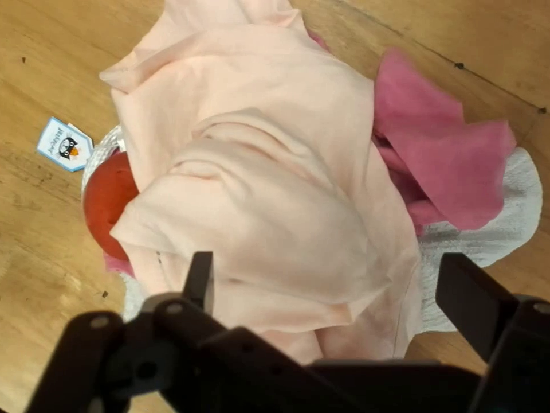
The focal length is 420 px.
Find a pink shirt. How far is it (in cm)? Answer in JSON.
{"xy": [447, 160], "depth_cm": 23.7}
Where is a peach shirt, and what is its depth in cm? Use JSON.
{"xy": [251, 211], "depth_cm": 20.3}
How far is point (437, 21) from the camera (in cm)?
31.5
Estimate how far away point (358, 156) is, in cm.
25.5
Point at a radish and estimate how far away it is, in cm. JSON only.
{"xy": [107, 197], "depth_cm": 28.9}
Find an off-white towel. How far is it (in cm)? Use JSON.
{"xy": [523, 201], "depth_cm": 28.8}
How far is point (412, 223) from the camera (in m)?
0.251
